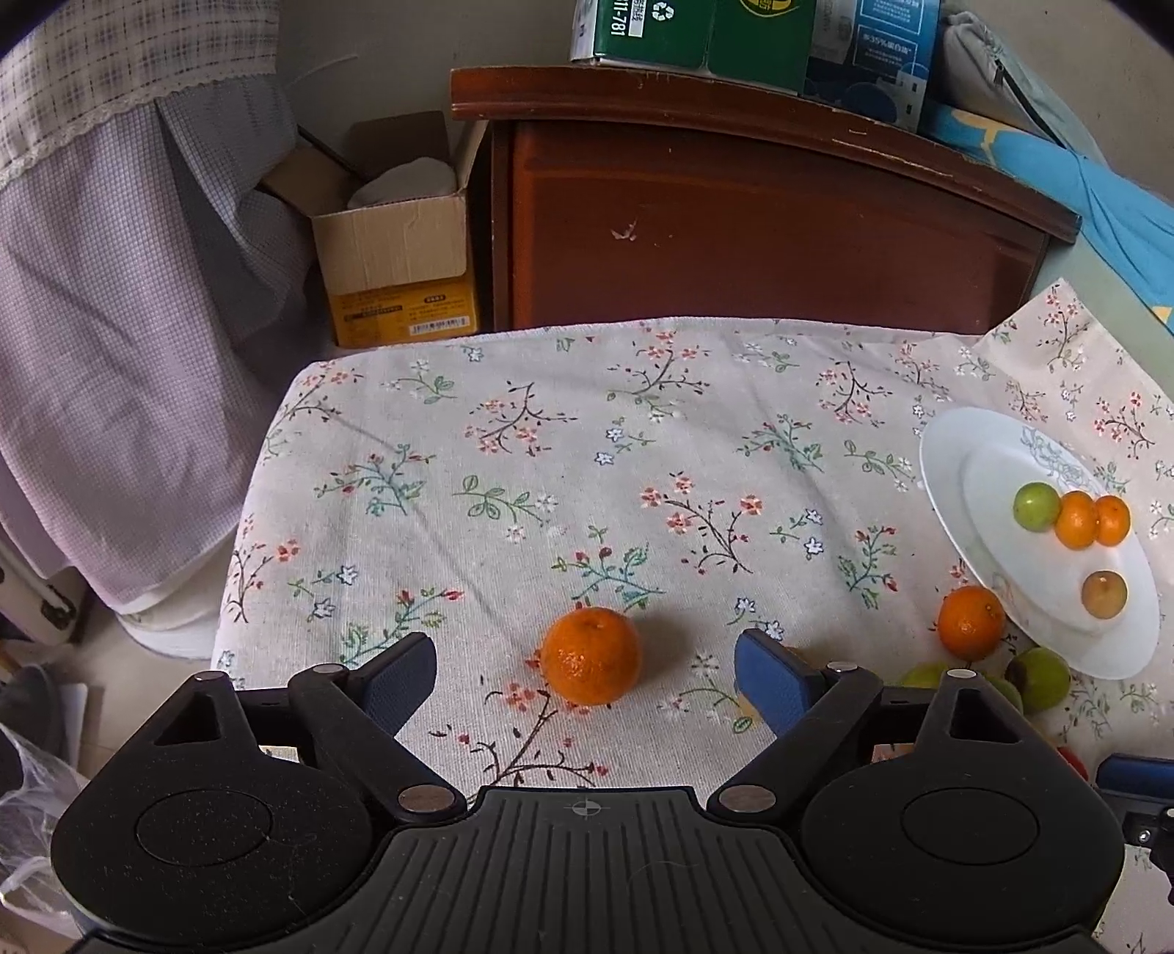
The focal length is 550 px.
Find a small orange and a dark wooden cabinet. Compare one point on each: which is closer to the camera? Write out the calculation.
Small orange: pixel (591, 654), depth ≈ 16.3 cm
Dark wooden cabinet: pixel (734, 219), depth ≈ 28.8 cm
Compare the depths: 16.3 < 28.8
Closer to the camera: small orange
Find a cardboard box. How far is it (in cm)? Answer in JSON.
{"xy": [396, 243], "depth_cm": 37.7}
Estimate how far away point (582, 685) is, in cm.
16.3
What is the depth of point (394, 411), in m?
0.273
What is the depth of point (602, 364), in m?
0.310
